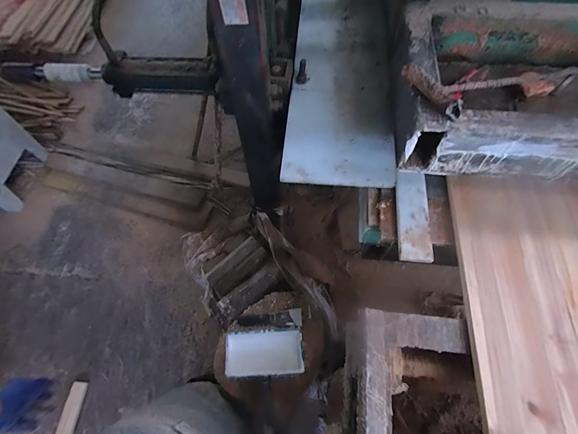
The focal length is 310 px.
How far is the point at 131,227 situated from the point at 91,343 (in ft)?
1.897

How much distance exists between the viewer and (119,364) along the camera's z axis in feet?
4.328

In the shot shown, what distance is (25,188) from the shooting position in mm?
1849

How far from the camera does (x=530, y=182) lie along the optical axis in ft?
2.222

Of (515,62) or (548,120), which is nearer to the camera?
(548,120)

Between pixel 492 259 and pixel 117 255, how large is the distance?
158.7cm

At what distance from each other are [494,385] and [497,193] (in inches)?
15.11

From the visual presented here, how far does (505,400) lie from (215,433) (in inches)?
19.39

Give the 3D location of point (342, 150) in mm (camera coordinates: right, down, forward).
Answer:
(123, -153, 728)

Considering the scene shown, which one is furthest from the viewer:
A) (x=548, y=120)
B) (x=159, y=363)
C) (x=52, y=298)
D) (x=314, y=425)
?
(x=52, y=298)

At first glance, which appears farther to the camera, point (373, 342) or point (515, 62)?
point (515, 62)

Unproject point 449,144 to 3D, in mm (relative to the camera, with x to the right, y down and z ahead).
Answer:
(259, -114, 508)

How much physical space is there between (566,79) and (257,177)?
811 mm

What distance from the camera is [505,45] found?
0.676 metres

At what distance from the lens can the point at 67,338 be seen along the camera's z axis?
4.555 ft

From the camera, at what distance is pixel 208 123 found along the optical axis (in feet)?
5.146

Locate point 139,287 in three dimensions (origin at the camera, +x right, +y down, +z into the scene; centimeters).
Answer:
(-72.6, 34.7, 146.5)

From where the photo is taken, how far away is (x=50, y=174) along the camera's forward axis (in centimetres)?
183.4

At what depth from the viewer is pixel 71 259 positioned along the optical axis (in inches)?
63.26

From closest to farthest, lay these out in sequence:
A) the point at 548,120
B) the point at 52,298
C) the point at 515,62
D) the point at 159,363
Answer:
the point at 548,120
the point at 515,62
the point at 159,363
the point at 52,298

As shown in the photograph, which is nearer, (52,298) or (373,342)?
(373,342)

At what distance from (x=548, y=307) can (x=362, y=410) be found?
0.377 metres

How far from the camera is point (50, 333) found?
4.586 ft
